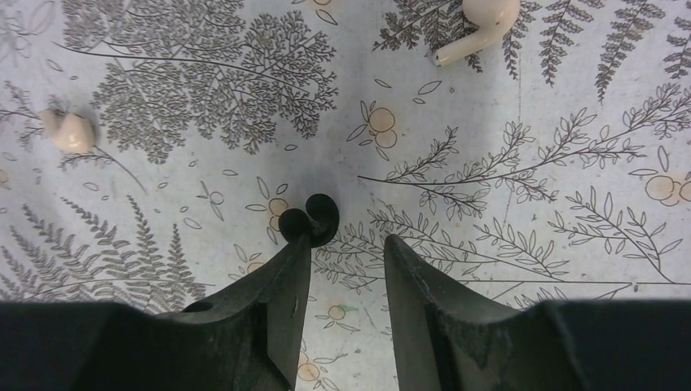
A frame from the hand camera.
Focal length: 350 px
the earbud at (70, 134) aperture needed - 0.023 m.
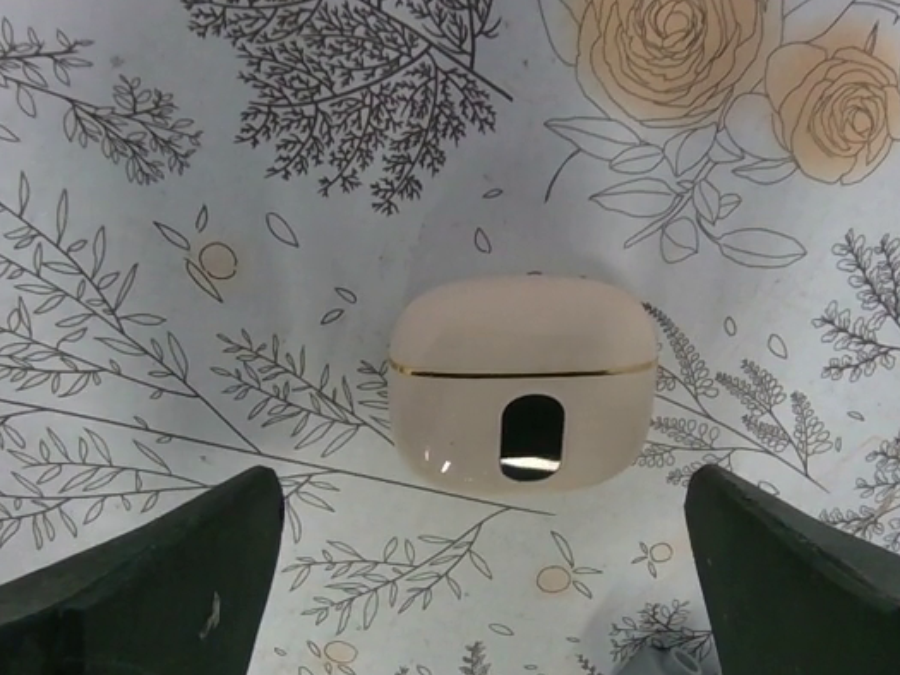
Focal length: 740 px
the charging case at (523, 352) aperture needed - 0.051 m.
